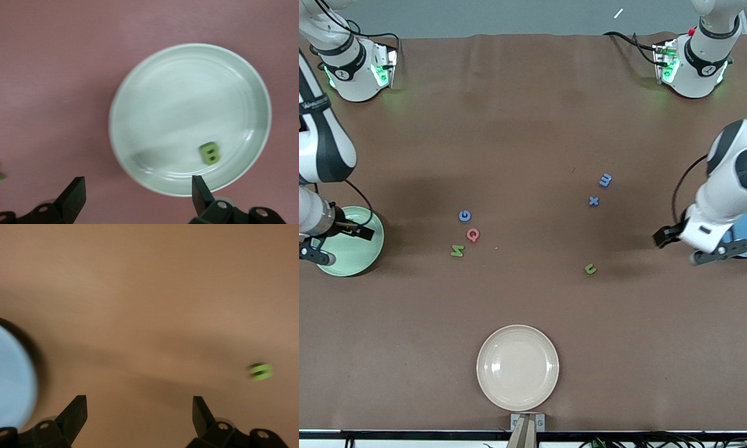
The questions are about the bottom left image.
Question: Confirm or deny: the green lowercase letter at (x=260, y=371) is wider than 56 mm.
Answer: no

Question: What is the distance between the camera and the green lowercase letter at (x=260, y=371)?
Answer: 284 mm, roughly.

